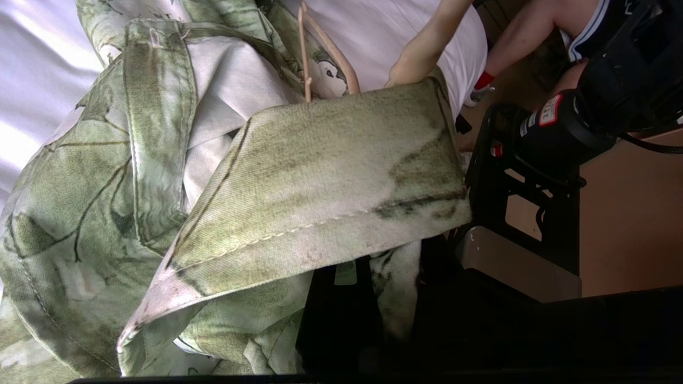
distance camera the surface at <600, 182>
A. 1.269 m
B. 2.295 m
A
distance camera the surface at <659, 103>
A. 0.514 m
B. 0.293 m
C. 0.167 m
D. 0.902 m
B
distance camera the surface at <663, 44>
A. 0.281 m
B. 0.027 m
C. 0.058 m
D. 0.128 m
A
distance camera the surface at <55, 82>
A. 0.132 m
B. 0.197 m
B
distance camera the surface at <534, 19>
A. 1.795 m
B. 1.010 m
B
distance camera the surface at <26, 89>
A. 0.190 m
B. 0.842 m
C. 0.312 m
D. 0.512 m
A
How far is the surface at <569, 258> from me, looking through this camera?
A. 1.177 m
B. 0.549 m
C. 0.375 m
D. 0.804 m
C
